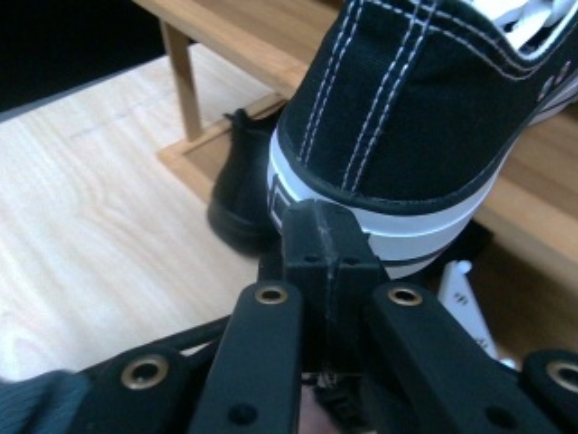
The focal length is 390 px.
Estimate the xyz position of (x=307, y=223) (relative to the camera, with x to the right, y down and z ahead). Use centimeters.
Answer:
(0.5, 0.2, 9.8)

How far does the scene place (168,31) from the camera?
33.4cm

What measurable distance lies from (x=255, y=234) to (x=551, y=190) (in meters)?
0.21

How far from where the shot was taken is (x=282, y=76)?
203 millimetres

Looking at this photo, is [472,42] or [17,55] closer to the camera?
[472,42]

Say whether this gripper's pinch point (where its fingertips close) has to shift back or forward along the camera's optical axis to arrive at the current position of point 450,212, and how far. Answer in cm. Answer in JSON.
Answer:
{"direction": "forward", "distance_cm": 2.4}

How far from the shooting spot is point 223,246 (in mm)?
362

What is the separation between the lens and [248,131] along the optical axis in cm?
26.6

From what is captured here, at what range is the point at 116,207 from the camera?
0.39 meters

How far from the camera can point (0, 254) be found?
1.134 feet

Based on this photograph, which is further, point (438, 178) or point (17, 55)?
point (17, 55)

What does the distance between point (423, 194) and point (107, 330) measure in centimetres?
27.7

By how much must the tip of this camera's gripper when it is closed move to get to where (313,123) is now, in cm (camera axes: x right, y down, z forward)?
(0.2, -3.4, 0.4)

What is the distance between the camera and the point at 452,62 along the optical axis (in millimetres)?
108

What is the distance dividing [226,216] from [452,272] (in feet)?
0.60

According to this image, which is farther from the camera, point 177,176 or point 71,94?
point 71,94

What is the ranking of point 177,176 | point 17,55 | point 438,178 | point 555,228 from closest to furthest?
point 438,178 < point 555,228 < point 177,176 < point 17,55

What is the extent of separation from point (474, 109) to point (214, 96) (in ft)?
1.41

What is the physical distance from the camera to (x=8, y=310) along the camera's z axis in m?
0.31

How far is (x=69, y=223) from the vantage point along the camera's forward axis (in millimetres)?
370

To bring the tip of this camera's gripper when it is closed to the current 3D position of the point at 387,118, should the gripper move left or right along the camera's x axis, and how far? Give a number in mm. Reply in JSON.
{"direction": "right", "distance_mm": 24}

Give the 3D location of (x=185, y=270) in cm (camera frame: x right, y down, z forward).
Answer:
(-9.2, 4.7, 34.5)

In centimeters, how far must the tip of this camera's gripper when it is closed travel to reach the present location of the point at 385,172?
3.4

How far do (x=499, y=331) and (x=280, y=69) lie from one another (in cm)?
26.8

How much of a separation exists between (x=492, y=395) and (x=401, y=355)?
13 millimetres

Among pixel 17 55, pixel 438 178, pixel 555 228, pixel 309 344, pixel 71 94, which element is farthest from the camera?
pixel 17 55

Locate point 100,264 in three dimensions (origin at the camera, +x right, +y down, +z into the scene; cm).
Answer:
(-16.9, 4.3, 34.4)
